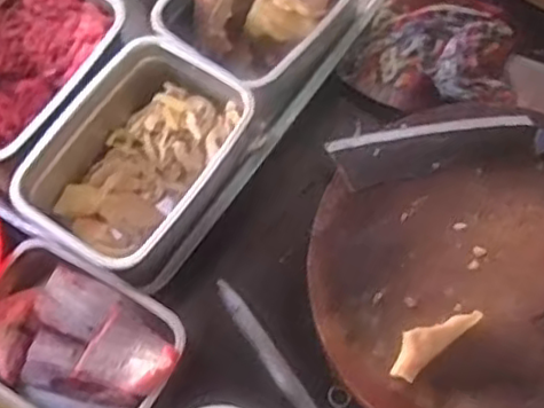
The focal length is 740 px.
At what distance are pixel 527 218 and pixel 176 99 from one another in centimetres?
34.7

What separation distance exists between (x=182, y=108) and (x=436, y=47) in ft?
0.857

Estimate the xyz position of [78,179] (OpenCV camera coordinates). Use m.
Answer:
(-0.190, -0.024, 0.731)

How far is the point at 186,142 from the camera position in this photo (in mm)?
709

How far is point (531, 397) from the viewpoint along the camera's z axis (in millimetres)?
618

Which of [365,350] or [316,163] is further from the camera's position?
[316,163]

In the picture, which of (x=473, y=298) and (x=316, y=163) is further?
(x=316, y=163)

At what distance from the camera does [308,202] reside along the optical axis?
0.730 metres

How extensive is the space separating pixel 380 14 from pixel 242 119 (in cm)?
20.8

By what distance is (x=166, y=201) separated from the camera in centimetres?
72.3

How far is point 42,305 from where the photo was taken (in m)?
0.654

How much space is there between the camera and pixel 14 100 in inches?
28.31

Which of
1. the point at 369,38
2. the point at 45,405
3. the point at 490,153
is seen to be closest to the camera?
the point at 45,405

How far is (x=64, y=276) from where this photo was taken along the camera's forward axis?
25.99 inches

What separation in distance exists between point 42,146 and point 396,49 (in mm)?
356

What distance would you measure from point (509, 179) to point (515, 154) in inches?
1.04

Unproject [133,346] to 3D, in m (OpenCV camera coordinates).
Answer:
(-0.119, 0.122, 0.634)

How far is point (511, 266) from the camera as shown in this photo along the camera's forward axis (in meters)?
0.663

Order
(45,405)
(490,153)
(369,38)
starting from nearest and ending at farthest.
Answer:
(45,405), (490,153), (369,38)

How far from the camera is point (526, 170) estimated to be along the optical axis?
0.691 m

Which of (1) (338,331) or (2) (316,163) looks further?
(2) (316,163)

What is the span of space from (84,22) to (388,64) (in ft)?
0.996

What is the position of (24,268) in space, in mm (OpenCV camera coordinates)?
(-231, 61, 696)
